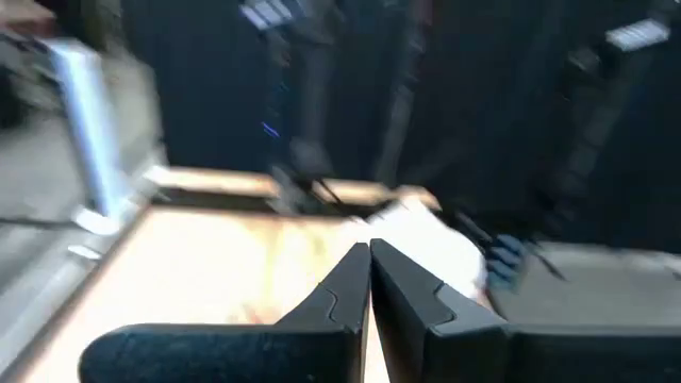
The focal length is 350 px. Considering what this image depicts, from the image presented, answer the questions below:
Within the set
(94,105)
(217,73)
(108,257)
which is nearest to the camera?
(108,257)

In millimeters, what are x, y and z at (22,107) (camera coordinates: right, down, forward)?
(-2692, -729, 2864)

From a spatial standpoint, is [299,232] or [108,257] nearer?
[108,257]

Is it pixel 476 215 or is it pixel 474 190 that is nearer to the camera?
pixel 476 215

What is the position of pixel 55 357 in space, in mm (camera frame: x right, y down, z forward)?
(-412, 234, 489)

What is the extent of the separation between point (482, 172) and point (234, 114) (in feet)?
2.983

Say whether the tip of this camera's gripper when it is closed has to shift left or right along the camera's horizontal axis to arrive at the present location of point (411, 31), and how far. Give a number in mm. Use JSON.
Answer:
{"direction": "right", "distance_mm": 194}

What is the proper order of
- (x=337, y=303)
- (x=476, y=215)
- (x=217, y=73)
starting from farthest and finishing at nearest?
(x=217, y=73)
(x=476, y=215)
(x=337, y=303)

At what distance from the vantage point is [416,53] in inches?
41.67

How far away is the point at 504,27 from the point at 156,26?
1.091 meters

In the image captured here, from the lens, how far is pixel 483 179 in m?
1.236

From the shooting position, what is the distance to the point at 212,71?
1.162 meters

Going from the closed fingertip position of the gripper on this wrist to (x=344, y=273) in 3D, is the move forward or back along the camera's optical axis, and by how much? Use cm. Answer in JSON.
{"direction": "back", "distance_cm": 3.1}

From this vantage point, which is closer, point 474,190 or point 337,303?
point 337,303

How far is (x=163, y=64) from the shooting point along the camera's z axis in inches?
45.75

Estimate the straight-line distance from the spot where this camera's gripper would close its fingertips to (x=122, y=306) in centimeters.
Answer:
62.1

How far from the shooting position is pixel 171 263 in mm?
670

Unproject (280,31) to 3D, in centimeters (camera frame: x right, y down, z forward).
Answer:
(-7.7, -19.9, 41.8)

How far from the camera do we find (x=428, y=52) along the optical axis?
3.485ft

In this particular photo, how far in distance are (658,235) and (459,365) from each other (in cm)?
177.0

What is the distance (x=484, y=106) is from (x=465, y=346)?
3.982 ft

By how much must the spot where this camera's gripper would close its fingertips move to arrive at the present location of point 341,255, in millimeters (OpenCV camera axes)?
(-15, 113, 638)

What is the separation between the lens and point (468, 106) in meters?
1.136

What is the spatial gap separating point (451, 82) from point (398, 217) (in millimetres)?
570

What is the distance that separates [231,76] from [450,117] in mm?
755

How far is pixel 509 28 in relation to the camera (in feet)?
3.322

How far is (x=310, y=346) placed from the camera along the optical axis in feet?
0.110
